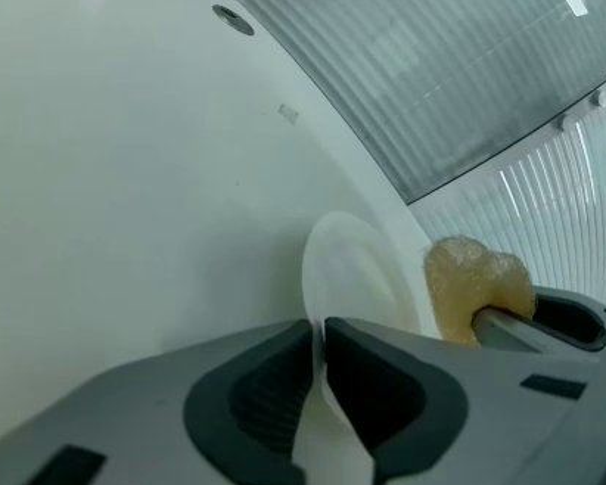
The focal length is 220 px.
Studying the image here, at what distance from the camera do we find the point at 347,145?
27.5cm

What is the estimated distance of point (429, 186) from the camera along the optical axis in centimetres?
39.1

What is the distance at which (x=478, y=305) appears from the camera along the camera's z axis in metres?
0.119

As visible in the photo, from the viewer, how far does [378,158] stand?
15.75 inches

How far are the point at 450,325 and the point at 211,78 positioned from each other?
25.3cm

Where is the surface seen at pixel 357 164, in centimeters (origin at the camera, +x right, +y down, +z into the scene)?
(7.1, -10.1, 27.1)

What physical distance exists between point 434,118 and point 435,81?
6.5 cm

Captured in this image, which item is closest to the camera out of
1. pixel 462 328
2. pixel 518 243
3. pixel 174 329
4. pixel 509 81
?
pixel 174 329

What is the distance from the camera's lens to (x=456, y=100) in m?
0.280

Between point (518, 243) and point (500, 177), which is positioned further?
point (518, 243)

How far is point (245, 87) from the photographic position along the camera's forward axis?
0.164m

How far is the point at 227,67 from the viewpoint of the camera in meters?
0.157

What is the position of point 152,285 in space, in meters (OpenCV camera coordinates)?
(-0.058, 0.018, 0.079)

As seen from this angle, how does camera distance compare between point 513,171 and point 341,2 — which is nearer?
point 341,2

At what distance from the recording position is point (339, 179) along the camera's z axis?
21.9 cm

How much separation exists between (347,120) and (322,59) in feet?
0.409

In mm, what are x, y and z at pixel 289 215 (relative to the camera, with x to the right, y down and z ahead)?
(-9, -18, 147)

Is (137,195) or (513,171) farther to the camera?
(513,171)

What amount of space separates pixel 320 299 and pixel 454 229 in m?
0.426

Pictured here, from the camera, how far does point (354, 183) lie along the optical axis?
0.242 meters

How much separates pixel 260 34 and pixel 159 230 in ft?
1.070

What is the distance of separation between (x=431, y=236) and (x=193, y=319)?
1.634 ft

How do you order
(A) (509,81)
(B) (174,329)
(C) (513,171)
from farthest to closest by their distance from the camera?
(C) (513,171) → (A) (509,81) → (B) (174,329)
